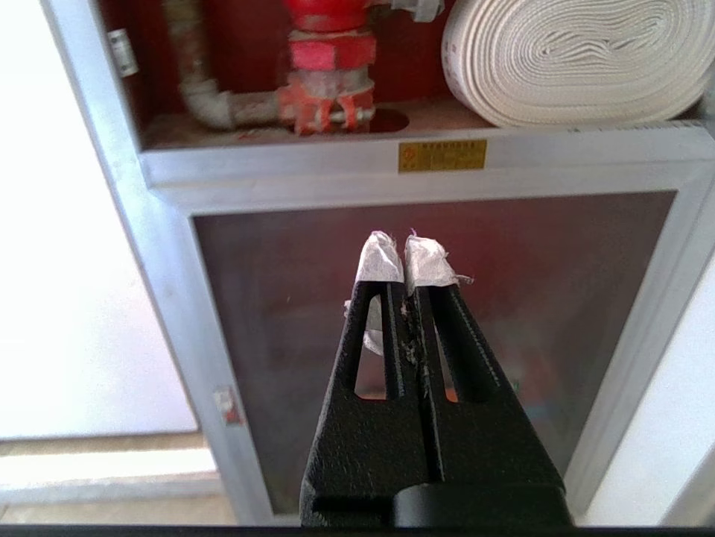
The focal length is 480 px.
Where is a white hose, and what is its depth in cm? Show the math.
Position in the image: (555, 62)
Edges: (444, 63), (711, 63)
Apparent span = 711 - 444 = 267 px
True span: about 25.6 cm
Distance = focal length * true span / apparent span = 480 * 25.6 / 267 = 46.0 cm
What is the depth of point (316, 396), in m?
0.735
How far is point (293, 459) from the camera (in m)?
0.841
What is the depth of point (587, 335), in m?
0.661
